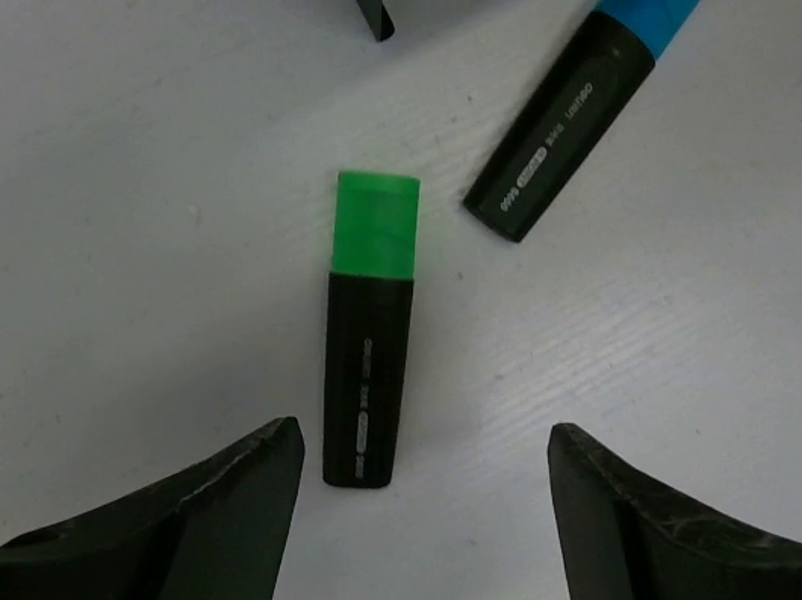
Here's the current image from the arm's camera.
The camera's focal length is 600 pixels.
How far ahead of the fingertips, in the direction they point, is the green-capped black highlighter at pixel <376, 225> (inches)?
roughly 2.7in
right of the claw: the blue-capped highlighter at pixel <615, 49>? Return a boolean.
true
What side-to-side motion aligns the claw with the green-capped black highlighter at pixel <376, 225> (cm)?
left by 1.6cm
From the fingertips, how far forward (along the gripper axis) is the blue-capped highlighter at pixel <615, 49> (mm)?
roughly 114mm
